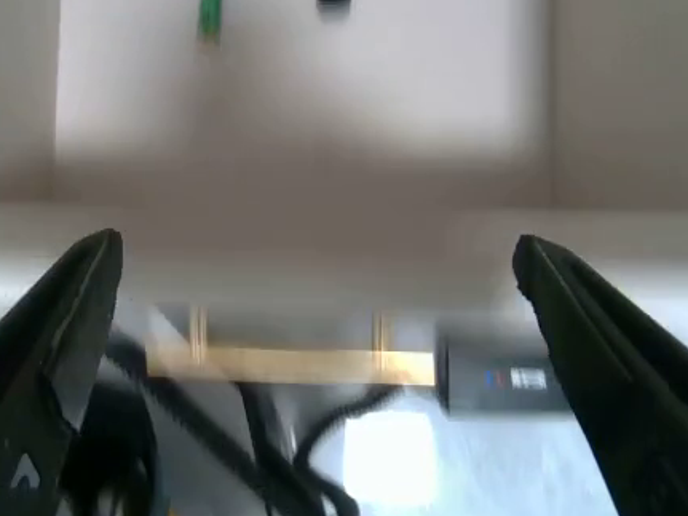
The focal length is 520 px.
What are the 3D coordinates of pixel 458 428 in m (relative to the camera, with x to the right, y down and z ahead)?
(0.168, 0.255, 0.800)

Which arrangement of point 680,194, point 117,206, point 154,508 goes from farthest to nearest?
point 154,508 → point 117,206 → point 680,194

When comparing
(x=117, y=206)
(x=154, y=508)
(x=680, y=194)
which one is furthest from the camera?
(x=154, y=508)

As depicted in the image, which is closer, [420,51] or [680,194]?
[680,194]

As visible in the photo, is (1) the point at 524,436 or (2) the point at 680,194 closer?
(2) the point at 680,194

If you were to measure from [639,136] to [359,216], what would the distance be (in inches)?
6.34

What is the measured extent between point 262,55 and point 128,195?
5.32 inches

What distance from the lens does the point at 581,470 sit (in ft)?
2.68

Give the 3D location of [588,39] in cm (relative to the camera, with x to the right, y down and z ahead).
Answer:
(14.4, -13.1, 33.0)

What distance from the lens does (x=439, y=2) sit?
37.1 cm

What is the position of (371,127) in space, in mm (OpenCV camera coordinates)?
(17, -89, 360)

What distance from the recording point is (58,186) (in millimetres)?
342

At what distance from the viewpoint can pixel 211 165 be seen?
352mm

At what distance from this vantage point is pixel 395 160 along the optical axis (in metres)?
0.36

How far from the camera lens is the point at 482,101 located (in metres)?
0.37

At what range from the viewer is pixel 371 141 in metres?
0.36

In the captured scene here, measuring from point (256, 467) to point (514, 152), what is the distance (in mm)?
370

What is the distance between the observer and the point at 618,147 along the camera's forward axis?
29.8 centimetres

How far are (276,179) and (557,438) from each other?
0.67 m

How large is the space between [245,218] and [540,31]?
237 mm

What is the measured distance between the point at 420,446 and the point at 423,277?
2.170 feet

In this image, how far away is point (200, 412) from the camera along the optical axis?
0.49 meters
